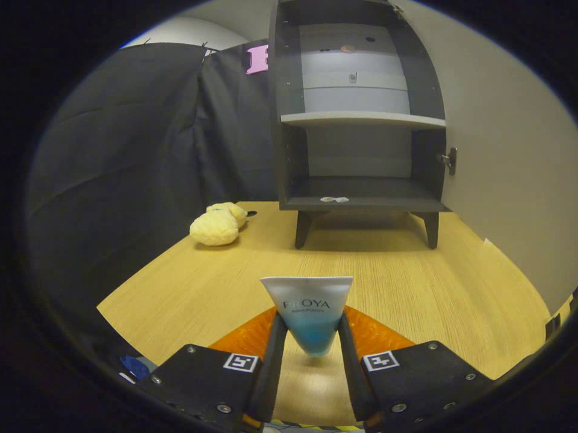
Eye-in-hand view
In the real scene, the table at 436,282 and the tube at 308,313 are separated by 30.2 centimeters, point to point.
Pixel 298,302 and pixel 233,195 are 94.0 centimeters apart.
In this photo, of pixel 298,302 and the open cabinet at 357,114, the one closer to the camera is pixel 298,302.
Between the tube at 308,313 and the table at 436,282, the object deeper in the scene is the table.
